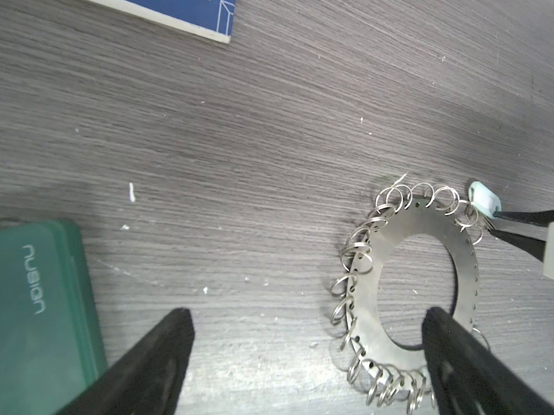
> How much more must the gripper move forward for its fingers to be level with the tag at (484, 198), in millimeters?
158 millimeters.
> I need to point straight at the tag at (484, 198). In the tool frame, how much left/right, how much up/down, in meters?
Right by 0.178 meters, down by 0.050 meters.
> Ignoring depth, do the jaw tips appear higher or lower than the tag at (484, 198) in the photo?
Lower.
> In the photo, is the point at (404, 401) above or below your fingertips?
Below.
